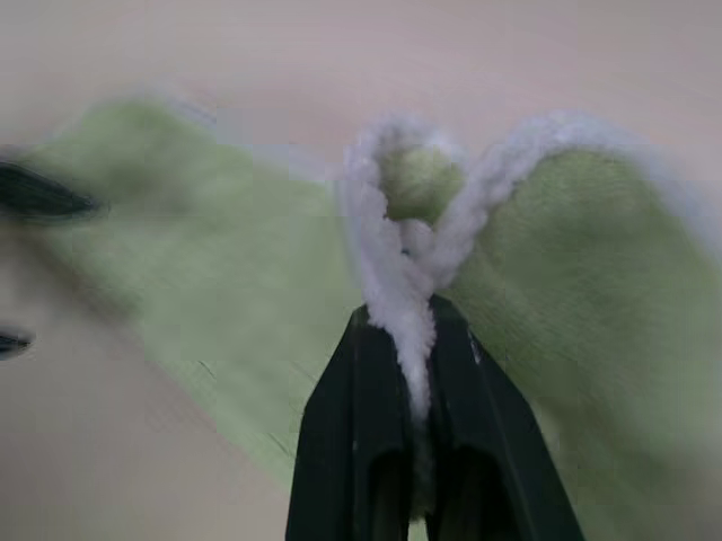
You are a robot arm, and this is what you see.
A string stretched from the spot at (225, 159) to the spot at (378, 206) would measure 16.4 cm.
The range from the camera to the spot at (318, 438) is 6.0 cm.
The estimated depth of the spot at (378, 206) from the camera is 9.0 cm.
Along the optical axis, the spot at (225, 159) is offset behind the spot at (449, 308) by 15.5 cm.
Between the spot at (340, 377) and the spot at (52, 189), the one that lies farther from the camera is the spot at (52, 189).
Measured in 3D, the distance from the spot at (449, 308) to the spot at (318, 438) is 3.0 cm.
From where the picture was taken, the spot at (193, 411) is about 16.9 cm away.
